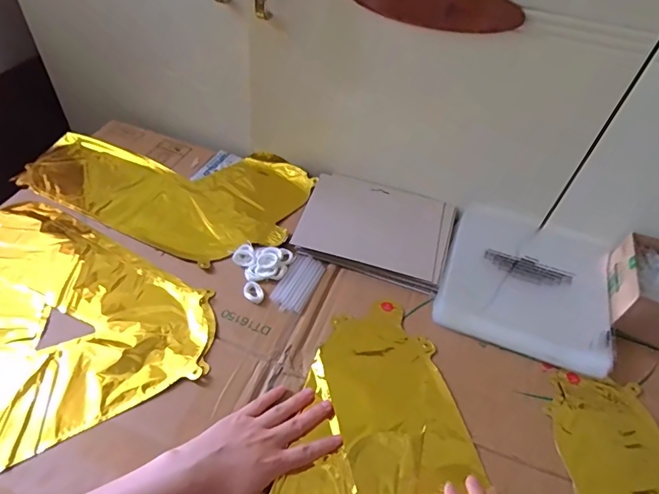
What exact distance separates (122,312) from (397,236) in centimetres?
39.5

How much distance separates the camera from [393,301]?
58.1cm

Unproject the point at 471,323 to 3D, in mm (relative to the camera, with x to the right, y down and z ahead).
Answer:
(178, 98, 574)

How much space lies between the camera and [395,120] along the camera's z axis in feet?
2.283

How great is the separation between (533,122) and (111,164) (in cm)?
63.7

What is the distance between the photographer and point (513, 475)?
1.462 ft

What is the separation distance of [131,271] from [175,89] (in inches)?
33.03

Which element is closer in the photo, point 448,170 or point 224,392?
point 224,392

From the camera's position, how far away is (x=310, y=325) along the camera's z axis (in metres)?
0.544

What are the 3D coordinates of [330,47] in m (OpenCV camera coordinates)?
(0.000, -0.275, 0.656)

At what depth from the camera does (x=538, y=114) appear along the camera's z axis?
665 mm

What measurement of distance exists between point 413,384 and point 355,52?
458mm

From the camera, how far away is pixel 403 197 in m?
0.708

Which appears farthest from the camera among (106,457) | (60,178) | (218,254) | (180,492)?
(60,178)

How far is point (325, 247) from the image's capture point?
2.078 feet

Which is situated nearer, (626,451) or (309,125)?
(626,451)

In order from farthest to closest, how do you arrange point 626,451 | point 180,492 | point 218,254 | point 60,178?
point 60,178, point 218,254, point 626,451, point 180,492

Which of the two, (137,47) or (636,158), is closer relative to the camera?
(636,158)

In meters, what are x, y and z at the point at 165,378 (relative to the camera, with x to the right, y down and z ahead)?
(-0.179, 0.144, 0.474)

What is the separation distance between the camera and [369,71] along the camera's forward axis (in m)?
0.673

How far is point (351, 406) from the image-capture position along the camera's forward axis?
0.473 m

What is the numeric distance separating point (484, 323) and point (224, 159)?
1.588 ft

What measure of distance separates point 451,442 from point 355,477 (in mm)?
107
